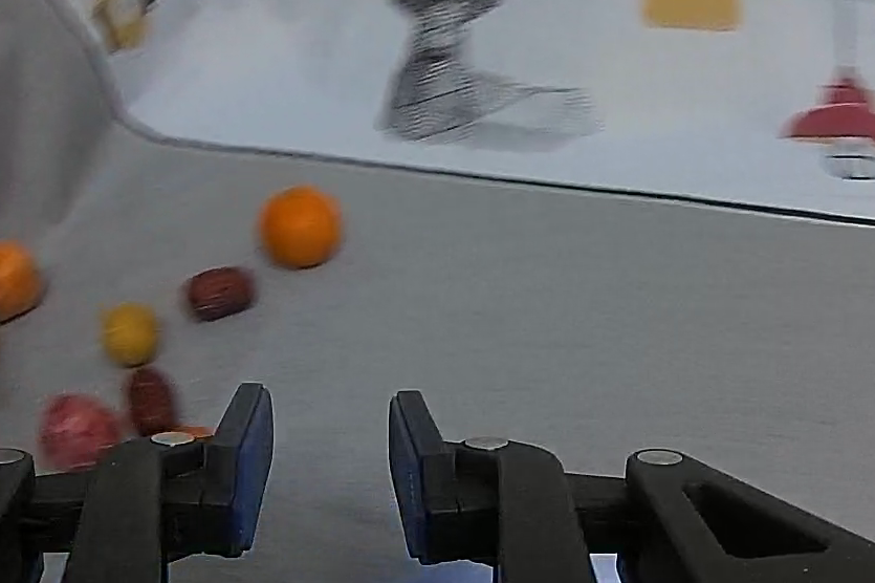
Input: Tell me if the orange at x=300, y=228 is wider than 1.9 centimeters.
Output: yes
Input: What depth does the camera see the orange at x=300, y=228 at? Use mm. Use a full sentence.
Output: The camera is separated from the orange at x=300, y=228 by 360 millimeters.
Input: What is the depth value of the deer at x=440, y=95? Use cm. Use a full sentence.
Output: The range from the camera to the deer at x=440, y=95 is 46 centimeters.
